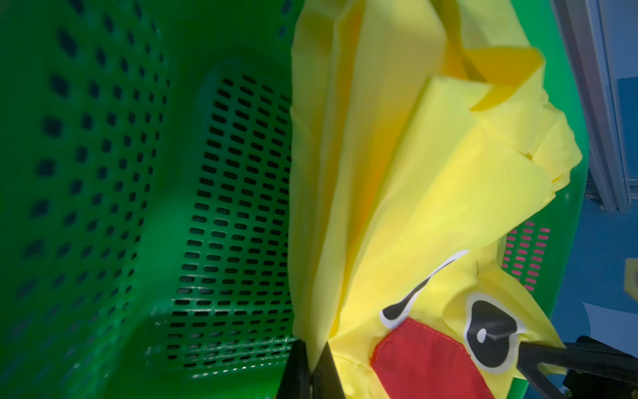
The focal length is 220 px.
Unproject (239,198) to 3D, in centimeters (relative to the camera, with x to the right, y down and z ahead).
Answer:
(-4.7, -0.5, 13.7)

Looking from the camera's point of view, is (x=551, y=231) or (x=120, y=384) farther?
(x=551, y=231)

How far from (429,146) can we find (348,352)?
11.4 cm

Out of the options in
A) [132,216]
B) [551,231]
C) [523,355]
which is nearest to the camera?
[132,216]

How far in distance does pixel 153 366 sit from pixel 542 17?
281mm

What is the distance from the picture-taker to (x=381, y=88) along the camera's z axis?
0.209 feet

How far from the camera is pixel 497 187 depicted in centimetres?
9.6

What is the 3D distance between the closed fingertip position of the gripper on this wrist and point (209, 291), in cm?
8.1

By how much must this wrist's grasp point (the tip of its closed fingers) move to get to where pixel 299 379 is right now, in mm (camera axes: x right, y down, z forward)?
(-5, -3, -29)

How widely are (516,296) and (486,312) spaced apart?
0.040 m

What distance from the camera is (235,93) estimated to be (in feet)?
0.411

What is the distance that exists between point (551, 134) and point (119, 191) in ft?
0.724

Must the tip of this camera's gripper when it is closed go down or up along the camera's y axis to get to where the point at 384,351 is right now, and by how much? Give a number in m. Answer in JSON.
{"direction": "down", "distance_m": 0.034}

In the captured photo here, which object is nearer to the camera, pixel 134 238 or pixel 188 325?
pixel 134 238

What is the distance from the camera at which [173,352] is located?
133mm

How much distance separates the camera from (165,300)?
0.127 meters

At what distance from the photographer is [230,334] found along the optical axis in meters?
0.150

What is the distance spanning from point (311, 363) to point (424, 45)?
3.98 inches

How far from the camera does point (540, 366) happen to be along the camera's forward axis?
16.5cm

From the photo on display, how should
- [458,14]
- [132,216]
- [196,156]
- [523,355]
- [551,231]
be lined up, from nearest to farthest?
[458,14], [132,216], [196,156], [523,355], [551,231]

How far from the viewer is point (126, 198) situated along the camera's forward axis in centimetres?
9.2

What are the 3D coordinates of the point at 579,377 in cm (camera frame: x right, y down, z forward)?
(18.9, 11.4, 15.8)

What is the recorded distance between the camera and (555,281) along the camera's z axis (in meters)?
0.218

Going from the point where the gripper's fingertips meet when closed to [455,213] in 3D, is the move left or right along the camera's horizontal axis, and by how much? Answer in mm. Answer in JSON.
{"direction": "right", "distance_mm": 57}

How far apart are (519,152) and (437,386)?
0.463 ft

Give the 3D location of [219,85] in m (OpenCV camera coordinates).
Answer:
(-0.053, -0.062, 0.121)
